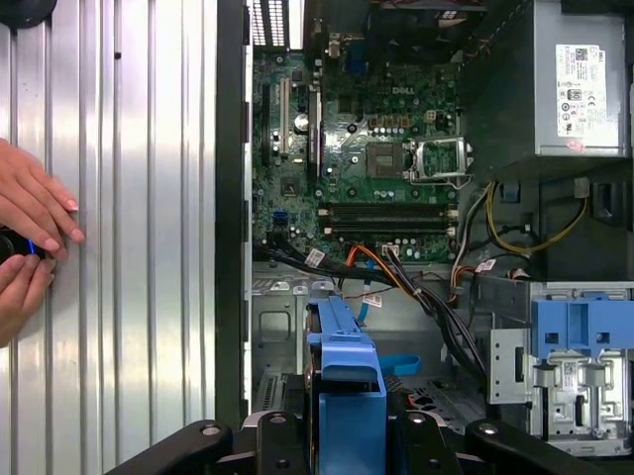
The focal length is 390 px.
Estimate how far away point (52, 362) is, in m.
0.458
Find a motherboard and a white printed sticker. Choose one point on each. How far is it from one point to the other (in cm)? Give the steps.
Motherboard: pixel (360, 153), depth ≈ 46.0 cm
White printed sticker: pixel (581, 96), depth ≈ 32.4 cm
Gap in the image plane ≈ 17.1 cm
Depth gap = 46.0 - 32.4 = 13.6 cm
Straight-line distance = √(gap in the image plane² + depth gap²) = √(17.1² + 13.6²) = 21.8 cm
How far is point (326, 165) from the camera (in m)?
0.458
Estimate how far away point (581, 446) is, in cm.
31.9
